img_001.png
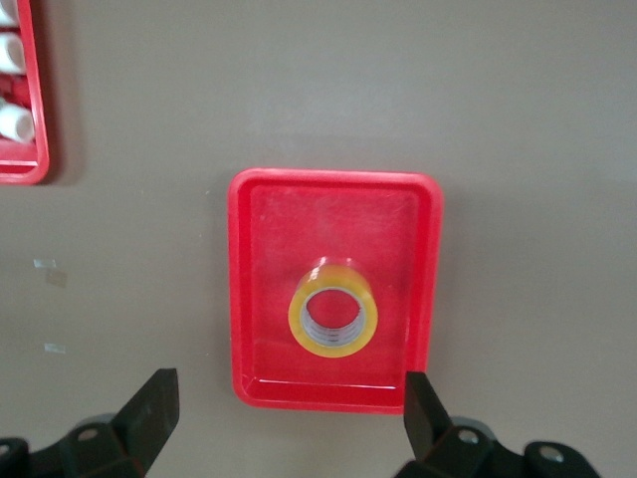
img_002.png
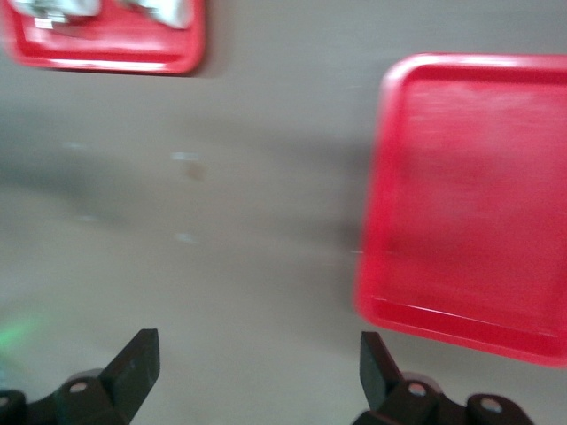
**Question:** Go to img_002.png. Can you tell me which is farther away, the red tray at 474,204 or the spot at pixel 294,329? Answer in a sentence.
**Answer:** The more distant is the spot at pixel 294,329.

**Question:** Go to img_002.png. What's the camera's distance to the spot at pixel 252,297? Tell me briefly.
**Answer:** About 0.542 m from the camera.

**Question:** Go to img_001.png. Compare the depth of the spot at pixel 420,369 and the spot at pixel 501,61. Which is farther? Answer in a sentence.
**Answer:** The spot at pixel 420,369 sits farther back.

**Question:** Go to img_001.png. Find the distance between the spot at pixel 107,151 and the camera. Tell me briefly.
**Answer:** 0.499 m or so.

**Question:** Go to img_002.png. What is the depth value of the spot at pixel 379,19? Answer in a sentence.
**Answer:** I'd estimate 0.372 m.

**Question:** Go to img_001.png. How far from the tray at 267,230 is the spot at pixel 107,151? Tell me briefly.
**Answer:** About 0.233 m.

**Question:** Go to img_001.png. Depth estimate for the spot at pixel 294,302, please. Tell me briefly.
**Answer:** Approximately 0.483 m.

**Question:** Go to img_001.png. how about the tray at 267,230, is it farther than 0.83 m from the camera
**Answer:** No.

